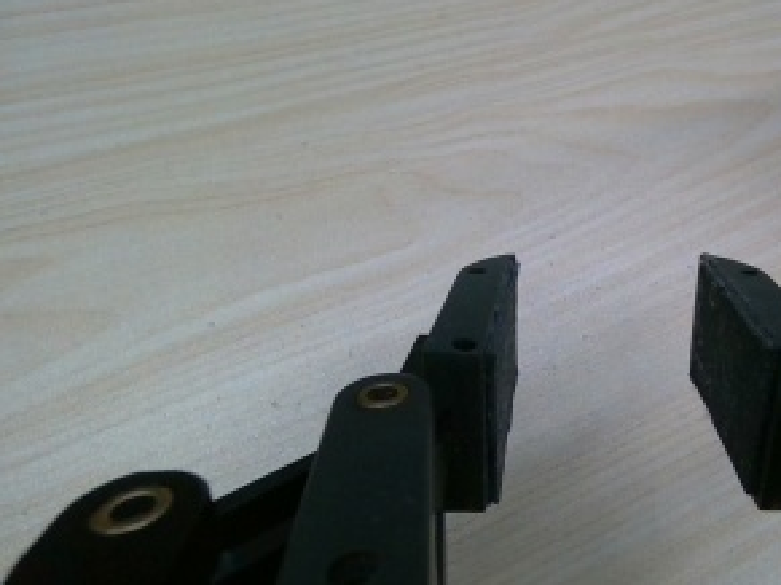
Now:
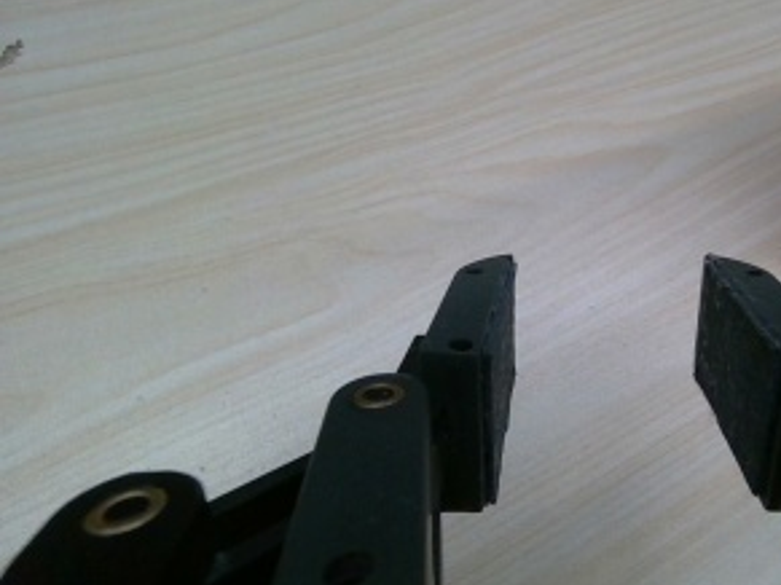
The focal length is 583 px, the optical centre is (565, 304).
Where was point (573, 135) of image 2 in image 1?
[670, 83]
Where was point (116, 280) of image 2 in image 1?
[189, 199]
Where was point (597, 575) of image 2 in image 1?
[695, 555]
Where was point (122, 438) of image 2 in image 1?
[192, 364]
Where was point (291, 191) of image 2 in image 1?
[371, 120]
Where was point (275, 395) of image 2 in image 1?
[352, 333]
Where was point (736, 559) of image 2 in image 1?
out of view
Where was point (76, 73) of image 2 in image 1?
out of view
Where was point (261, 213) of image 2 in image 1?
[340, 140]
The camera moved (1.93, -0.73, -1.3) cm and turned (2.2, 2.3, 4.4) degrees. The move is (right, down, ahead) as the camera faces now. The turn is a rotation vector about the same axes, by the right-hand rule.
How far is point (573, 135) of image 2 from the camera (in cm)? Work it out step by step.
Same point in image 1: (670, 83)
Lens distortion: small
With the camera's turn undone = (670, 83) rotated by (-2.2, -2.3, -4.4) degrees = (629, 103)
Shift in x = 629 - 573 = 56 px
Pixels from centre = 629 - 565 = 64 px
Depth = (focal length * move right - pixels from centre * move ahead) / shift = (583 * 1.93 - 64 * (-1.3)) / 56 = (1125.19 - (-83.2)) / 56 = 1208.39 / 56 = 21.6 cm
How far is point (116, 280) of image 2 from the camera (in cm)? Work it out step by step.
Same point in image 1: (189, 199)
Lens distortion: small
With the camera's turn undone = (189, 199) rotated by (-2.2, -2.3, -4.4) degrees = (151, 250)
Shift in x = 151 - 116 = 35 px
Pixels from centre = 151 - 565 = -414 px
Depth = (focal length * move right - pixels from centre * move ahead) / shift = (583 * 1.93 - (-414) * (-1.3)) / 35 = (1125.19 - 538.2) / 35 = 586.99 / 35 = 16.8 cm
